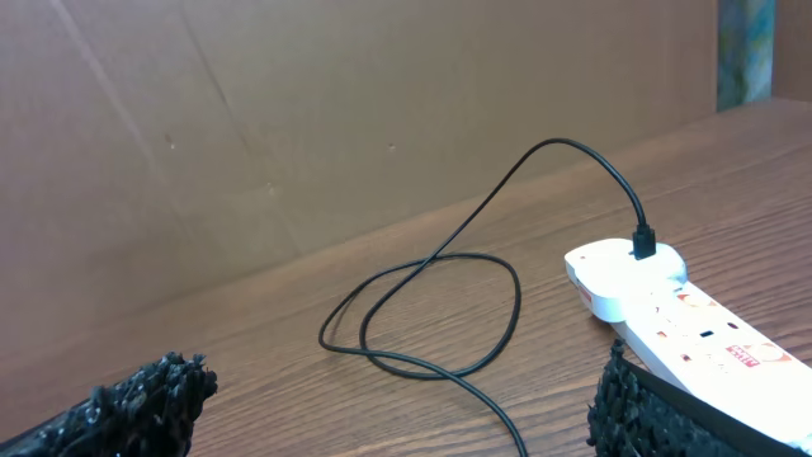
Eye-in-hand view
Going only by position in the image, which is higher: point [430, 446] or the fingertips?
In the image, the fingertips appear higher than point [430, 446].

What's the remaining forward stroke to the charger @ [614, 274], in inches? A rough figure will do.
In the pointing direction, the distance still to close between the jaws and the charger @ [614, 274] is 7 in.

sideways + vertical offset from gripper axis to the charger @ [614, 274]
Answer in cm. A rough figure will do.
Aligning the claw with the charger @ [614, 274] in the gripper frame takes 15 cm right and 8 cm down.

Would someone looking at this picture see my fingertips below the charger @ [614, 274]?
Yes.

